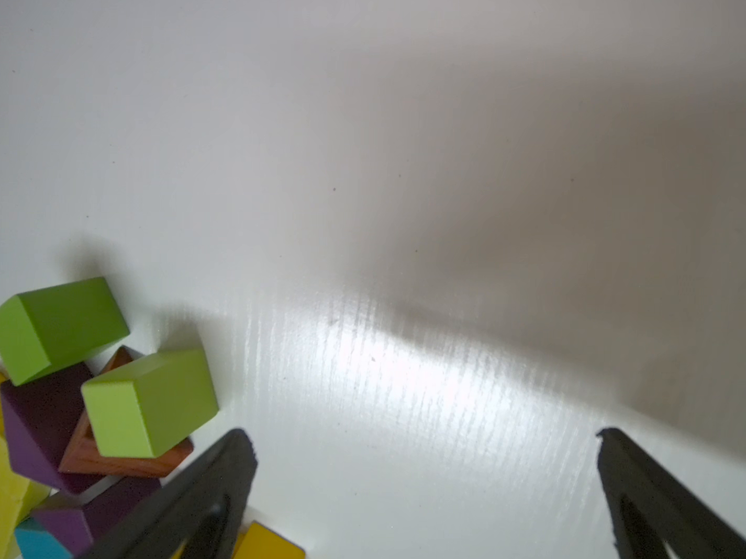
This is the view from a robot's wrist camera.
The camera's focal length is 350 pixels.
Prompt: What planar move lines the claw up with the teal block near (39, 544), no forward motion, in cm? Leave out the unit. Positive means right and up.
Response: (-20.5, -12.9)

Prompt: Determine whether the yellow bar near (11, 494) is within 40 cm of the end-effector fingertips. Reply YES or NO.
Response: YES

Prompt: Forward gap along the tool axis between gripper tips and the teal block near (39, 544), in cm? Leave out the unit.
Response: 4.1

